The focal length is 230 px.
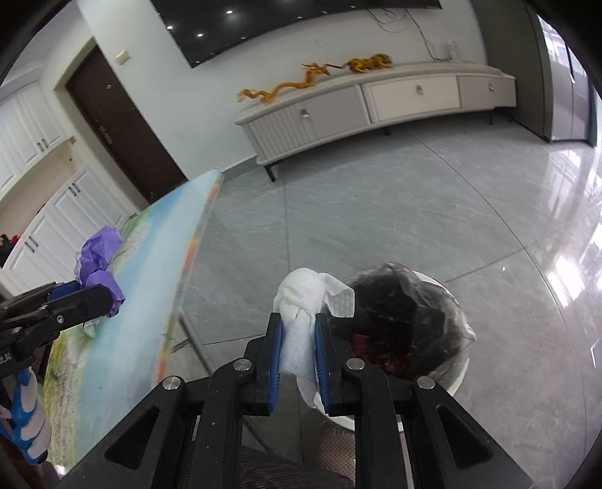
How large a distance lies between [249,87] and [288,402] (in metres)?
1.483

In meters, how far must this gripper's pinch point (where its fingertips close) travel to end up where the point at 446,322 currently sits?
0.224

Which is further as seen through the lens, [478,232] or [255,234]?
[255,234]

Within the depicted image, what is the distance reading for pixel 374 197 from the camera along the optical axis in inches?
33.71

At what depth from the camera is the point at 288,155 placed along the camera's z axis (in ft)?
3.672

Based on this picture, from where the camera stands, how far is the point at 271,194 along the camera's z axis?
1151 mm

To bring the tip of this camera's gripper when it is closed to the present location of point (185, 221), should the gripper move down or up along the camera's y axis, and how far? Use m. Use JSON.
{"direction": "up", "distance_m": 0.092}

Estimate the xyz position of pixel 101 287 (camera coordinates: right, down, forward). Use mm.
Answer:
(-114, 15, 99)

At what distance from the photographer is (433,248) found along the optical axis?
0.626 metres

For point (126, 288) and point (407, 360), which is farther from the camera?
point (407, 360)

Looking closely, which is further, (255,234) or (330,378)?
(255,234)

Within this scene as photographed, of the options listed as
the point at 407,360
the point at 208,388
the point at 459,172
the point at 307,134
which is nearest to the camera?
the point at 208,388

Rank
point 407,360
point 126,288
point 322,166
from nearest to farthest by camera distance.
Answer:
point 126,288 < point 407,360 < point 322,166

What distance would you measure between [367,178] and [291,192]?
371mm

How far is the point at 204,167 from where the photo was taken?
1.422 meters

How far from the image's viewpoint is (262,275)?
2.704 feet

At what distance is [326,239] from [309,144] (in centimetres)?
58.6

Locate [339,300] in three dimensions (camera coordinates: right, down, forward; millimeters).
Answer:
(26, 23, 137)

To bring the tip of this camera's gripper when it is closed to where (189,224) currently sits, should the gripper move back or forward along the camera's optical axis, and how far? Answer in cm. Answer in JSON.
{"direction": "forward", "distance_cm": 14.6}

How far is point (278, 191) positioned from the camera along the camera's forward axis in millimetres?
1143

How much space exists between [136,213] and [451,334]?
2.739m

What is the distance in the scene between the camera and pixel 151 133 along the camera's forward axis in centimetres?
162.3

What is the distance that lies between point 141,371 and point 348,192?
36.99 inches

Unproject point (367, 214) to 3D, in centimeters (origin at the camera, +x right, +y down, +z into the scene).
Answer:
(26.0, -17.4, 81.3)

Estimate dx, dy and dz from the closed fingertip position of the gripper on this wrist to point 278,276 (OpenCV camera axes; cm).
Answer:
(-6.6, 1.2, 66.6)

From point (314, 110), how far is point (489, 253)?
0.954 m

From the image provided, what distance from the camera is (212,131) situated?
122.8cm
